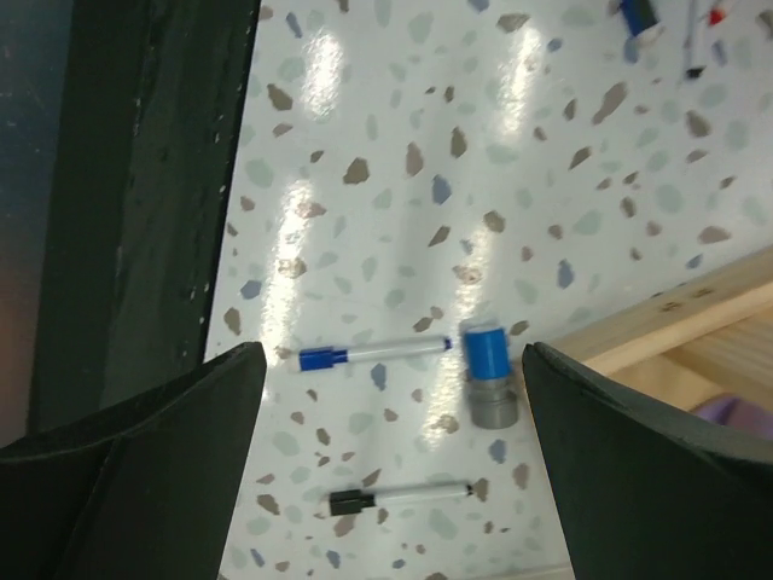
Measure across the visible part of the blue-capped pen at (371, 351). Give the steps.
Real span ~ 10.6 cm
Edge pixels: (299, 361), (452, 342)
Span in pixels = sqrt((452 - 299)**2 + (361 - 342)**2) = 154 px
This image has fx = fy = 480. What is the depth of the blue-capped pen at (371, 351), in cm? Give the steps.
Depth = focal length * real span / span in pixels = 480 * 10.6 / 154 = 33.0 cm
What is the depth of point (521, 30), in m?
0.302
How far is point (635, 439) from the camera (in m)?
0.080
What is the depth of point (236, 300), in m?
0.328
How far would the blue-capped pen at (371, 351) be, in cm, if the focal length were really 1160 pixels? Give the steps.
Depth = focal length * real span / span in pixels = 1160 * 10.6 / 154 = 79.8 cm
